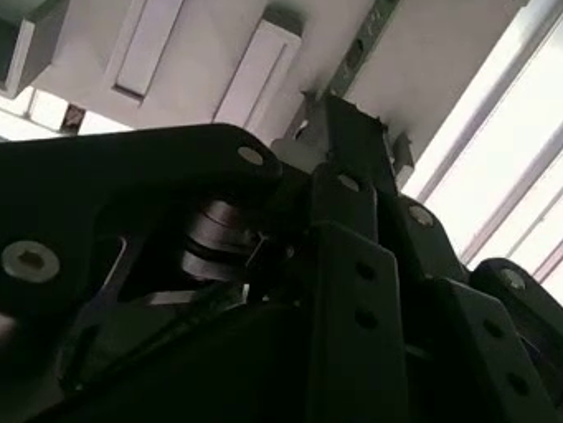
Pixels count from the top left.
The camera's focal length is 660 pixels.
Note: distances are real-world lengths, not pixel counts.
Euclidean the spot at pixel x=30, y=397–the spot at pixel x=164, y=152: 45 mm
the spot at pixel x=291, y=25 depth estimate: 253 mm
further back: the spot at pixel x=335, y=318 or the spot at pixel x=164, y=152: the spot at pixel x=164, y=152
more remote of the spot at pixel x=334, y=65 and the spot at pixel x=327, y=318: the spot at pixel x=334, y=65
which farther the spot at pixel x=53, y=96 vs the spot at pixel x=30, y=397: the spot at pixel x=53, y=96
Distance (the spot at pixel x=335, y=318, the spot at pixel x=334, y=65): 198 mm
measured distance the spot at pixel x=53, y=96 to the spot at pixel x=291, y=25: 109 mm
